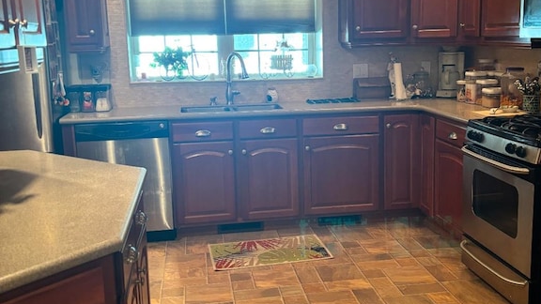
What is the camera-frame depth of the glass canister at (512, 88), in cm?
422.3
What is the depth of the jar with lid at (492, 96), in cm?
418.4
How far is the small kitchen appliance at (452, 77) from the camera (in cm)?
486.7
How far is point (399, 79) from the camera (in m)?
4.81
